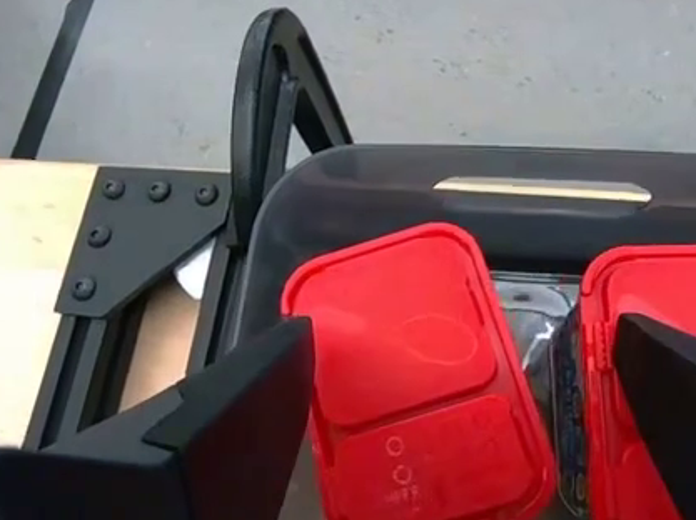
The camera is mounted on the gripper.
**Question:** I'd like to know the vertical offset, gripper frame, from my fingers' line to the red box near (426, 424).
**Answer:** Just 0.4 inches down.

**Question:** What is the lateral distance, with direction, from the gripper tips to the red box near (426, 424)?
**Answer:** Probably 0.3 inches to the left.

